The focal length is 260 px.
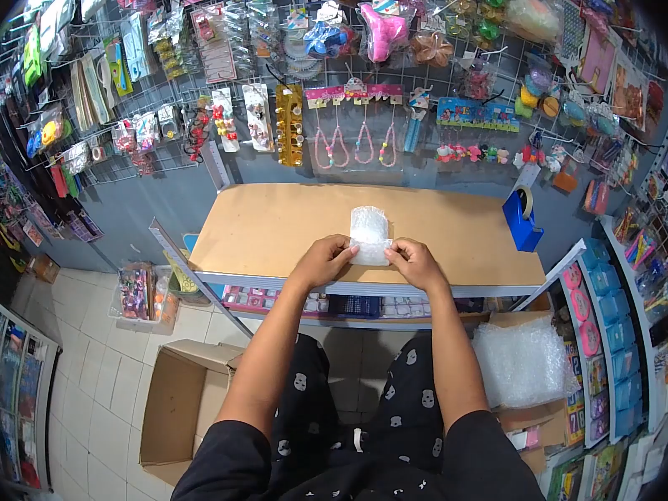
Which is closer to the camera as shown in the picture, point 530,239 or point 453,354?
point 453,354

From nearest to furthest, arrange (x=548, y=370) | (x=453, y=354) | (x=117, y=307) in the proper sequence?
1. (x=453, y=354)
2. (x=548, y=370)
3. (x=117, y=307)

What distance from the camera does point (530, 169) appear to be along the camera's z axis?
0.54 metres

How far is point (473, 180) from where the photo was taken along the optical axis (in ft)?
2.15

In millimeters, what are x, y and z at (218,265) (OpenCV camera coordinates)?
(-258, 32, 534)

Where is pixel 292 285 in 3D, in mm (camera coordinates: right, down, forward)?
(-74, 63, 451)

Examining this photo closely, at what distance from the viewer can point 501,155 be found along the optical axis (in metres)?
0.53

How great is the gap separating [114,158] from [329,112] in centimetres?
80.5

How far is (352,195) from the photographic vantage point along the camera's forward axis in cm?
65.1

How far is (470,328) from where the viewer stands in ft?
2.02

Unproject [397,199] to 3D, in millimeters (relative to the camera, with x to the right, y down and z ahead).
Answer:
(165, -132, 646)

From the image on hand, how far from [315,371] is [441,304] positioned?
355 millimetres

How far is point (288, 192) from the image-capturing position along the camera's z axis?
67.2 centimetres

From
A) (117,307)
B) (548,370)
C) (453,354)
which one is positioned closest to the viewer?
(453,354)

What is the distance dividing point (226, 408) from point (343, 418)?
0.81 meters

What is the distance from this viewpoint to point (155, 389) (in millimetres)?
610

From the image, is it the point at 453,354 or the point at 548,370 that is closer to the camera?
the point at 453,354

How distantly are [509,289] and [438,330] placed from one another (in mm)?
243

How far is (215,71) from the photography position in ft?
1.44

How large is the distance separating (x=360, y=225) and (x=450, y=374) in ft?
1.18

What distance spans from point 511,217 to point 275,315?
2.084 feet

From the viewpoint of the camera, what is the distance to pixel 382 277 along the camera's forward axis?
51.8 cm
